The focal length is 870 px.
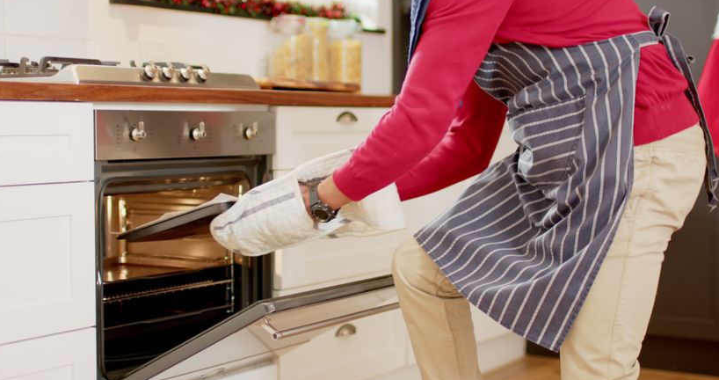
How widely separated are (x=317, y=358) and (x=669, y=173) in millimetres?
1126

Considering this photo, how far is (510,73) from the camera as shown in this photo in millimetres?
1387

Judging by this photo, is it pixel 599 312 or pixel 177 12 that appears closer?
pixel 599 312

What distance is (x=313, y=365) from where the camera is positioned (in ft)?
7.15

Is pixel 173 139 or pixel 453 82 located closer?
pixel 453 82

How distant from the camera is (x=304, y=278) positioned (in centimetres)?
215

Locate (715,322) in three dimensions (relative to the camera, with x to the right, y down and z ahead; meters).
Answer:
(1.10, 0.41, 2.73)

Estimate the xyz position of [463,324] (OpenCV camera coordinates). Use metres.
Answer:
(0.18, 0.24, 1.54)

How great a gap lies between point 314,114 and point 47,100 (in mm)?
730

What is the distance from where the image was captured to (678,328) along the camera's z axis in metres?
2.78

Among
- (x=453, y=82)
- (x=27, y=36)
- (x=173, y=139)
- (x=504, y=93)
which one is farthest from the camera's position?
(x=27, y=36)

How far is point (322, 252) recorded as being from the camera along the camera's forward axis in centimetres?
220

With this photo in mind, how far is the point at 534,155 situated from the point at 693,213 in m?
1.58

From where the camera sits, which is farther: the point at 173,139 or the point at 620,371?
the point at 173,139

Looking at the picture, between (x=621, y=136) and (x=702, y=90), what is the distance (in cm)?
151

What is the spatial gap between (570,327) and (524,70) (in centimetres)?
40

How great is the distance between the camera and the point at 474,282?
1.40 meters

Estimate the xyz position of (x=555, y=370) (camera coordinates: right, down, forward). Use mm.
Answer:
(644, 593, 2881)

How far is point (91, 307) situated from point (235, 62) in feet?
3.93

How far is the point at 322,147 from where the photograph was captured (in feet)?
7.22

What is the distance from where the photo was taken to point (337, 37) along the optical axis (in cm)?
288

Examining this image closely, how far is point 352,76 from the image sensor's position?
288 centimetres

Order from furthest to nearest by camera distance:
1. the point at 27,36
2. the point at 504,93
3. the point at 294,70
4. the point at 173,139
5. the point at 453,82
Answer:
the point at 294,70, the point at 27,36, the point at 173,139, the point at 504,93, the point at 453,82
